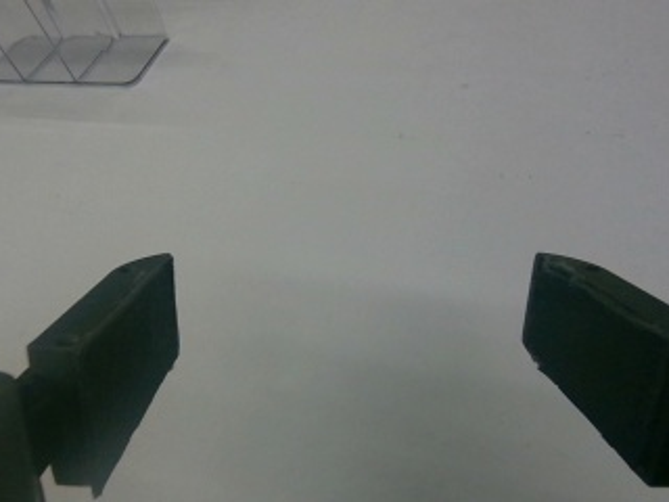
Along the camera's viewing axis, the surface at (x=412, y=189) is 21.0 cm out.
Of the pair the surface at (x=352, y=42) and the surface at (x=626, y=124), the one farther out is the surface at (x=352, y=42).
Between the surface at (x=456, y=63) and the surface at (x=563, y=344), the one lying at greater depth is the surface at (x=456, y=63).
